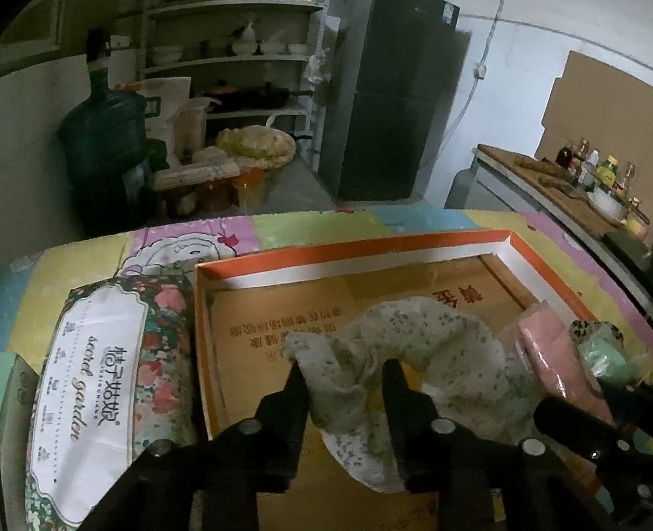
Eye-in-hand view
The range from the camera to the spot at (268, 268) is 204 mm.
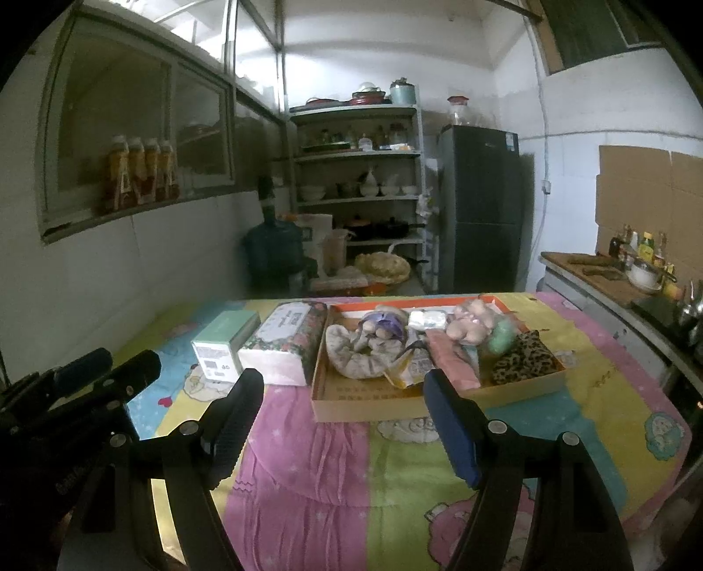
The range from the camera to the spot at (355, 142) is 2009 mm.
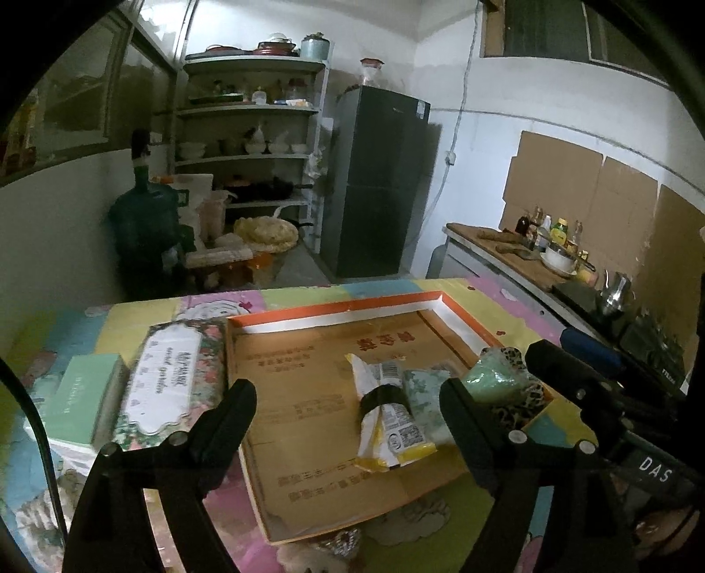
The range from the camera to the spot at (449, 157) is 1678 mm.
